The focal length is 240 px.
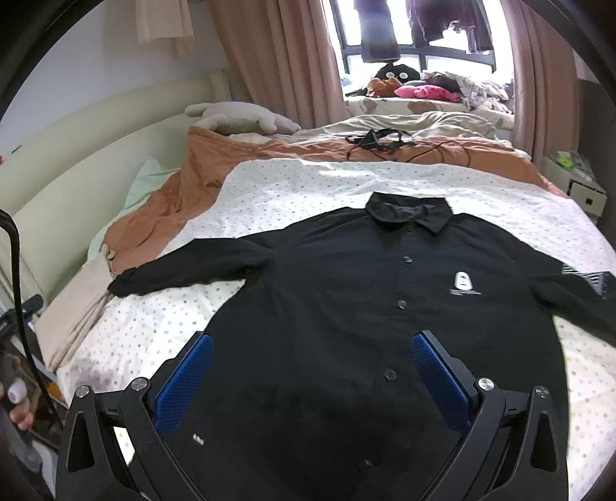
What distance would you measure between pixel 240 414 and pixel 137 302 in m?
0.349

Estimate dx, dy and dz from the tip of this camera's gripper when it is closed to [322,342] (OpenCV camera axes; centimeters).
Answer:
(1.4, 5.5, 14.8)

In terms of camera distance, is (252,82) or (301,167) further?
(252,82)

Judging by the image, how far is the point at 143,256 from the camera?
1.873 ft

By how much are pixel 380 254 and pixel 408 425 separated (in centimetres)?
27.6

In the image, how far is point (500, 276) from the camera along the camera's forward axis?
11.53 inches

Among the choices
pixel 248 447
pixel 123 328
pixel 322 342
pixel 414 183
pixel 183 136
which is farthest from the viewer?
pixel 183 136

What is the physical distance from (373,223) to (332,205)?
16.4 cm

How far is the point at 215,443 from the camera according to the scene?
0.183 metres

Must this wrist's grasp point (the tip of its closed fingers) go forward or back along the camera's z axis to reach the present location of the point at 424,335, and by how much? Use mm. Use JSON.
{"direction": "back", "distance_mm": 29}

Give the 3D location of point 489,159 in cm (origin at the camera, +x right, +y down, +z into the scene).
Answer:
(57.3, -34.2, 54.3)

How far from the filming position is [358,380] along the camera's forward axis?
0.231 m

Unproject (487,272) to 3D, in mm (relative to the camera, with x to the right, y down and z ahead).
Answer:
(288, 10, 308)

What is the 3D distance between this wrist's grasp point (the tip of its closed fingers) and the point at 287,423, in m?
0.142

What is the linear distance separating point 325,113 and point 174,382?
1.609 meters

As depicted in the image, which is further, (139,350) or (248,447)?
(139,350)

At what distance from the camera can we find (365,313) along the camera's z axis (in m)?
0.303

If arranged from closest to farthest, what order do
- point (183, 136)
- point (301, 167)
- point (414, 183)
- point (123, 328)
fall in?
point (123, 328), point (414, 183), point (301, 167), point (183, 136)

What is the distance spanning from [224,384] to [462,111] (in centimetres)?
172.0

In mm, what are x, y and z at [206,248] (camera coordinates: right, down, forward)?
(-227, -38, 487)

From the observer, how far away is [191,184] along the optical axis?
0.819 meters

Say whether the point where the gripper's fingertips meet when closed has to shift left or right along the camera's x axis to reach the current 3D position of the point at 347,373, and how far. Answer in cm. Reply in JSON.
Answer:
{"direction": "right", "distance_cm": 4.0}

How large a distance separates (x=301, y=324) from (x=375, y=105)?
59.05 inches

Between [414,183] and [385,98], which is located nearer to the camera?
[414,183]

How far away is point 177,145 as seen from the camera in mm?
1029

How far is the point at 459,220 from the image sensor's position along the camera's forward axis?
0.427 m

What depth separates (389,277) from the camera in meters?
0.347
